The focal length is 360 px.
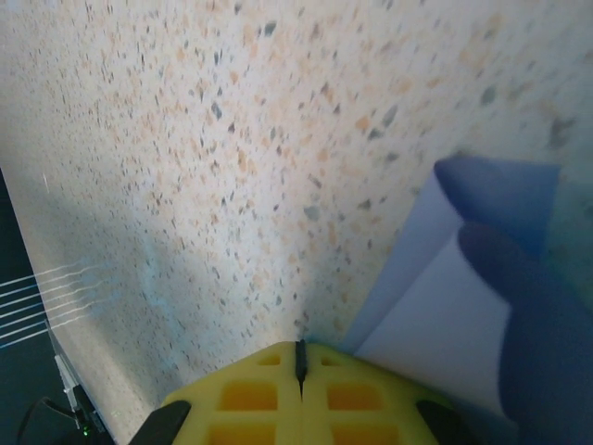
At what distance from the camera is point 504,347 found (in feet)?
0.185

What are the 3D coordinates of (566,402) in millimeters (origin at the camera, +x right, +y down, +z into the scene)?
(39, 26, 52)

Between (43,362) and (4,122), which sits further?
(43,362)

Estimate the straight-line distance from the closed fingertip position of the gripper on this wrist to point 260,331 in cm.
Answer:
2.1

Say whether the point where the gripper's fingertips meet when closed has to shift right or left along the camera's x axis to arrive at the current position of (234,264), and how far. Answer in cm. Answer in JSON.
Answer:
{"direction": "left", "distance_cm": 2.0}

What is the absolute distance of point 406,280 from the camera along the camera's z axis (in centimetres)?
6.7

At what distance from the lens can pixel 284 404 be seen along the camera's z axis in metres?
0.061

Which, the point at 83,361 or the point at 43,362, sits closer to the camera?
the point at 83,361

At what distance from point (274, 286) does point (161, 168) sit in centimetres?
6.5

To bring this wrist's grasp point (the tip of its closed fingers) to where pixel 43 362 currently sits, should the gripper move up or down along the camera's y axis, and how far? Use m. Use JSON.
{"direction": "down", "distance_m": 0.223}

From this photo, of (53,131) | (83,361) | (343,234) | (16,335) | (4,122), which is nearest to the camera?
(343,234)

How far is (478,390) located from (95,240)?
0.232 meters

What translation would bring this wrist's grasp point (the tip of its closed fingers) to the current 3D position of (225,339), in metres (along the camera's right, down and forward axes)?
(-0.027, 0.006, 0.036)

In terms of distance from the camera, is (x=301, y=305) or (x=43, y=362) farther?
(x=43, y=362)

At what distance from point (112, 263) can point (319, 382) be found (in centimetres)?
18.5

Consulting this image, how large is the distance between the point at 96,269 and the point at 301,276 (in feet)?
0.699

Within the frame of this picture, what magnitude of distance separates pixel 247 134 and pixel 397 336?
2.25 inches

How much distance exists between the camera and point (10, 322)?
62.6 centimetres

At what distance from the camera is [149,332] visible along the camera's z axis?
0.195 meters

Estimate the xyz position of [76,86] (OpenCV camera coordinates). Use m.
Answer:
(-0.109, -0.069, 0.176)

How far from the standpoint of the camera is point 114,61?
0.135 meters

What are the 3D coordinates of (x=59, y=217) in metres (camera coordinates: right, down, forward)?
(-0.197, -0.007, 0.297)

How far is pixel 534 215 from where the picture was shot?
49 mm

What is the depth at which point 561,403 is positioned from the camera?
0.053 m

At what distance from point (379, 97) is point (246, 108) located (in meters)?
0.037

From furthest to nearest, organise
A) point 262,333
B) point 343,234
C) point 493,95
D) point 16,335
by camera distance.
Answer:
point 16,335 → point 262,333 → point 343,234 → point 493,95

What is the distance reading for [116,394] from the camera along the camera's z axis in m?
0.324
